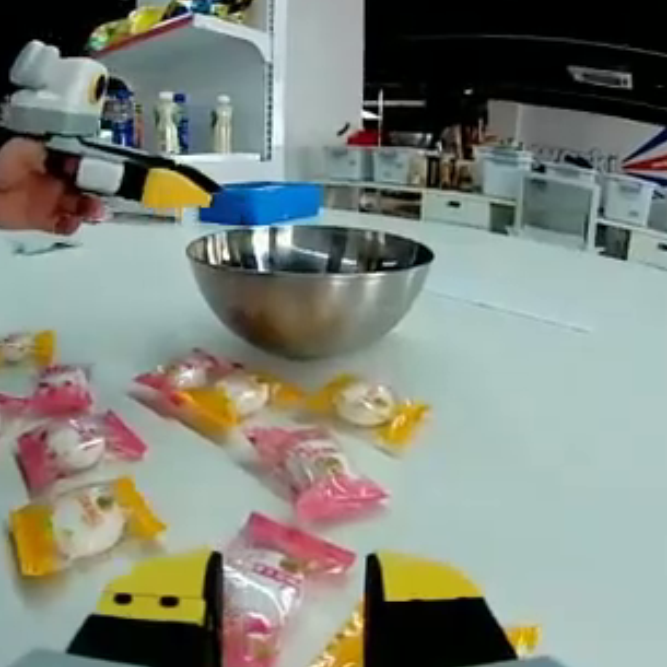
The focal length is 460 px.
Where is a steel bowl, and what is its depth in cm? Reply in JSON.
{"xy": [307, 291], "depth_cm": 29.2}
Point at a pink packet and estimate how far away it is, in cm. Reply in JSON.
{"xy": [307, 460], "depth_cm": 22.7}
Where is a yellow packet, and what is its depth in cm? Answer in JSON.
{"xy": [84, 521], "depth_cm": 17.8}
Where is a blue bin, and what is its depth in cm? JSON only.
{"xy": [263, 200], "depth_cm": 101.8}
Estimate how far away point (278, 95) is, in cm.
122.6
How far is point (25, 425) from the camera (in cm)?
27.1
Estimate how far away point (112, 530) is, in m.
0.18
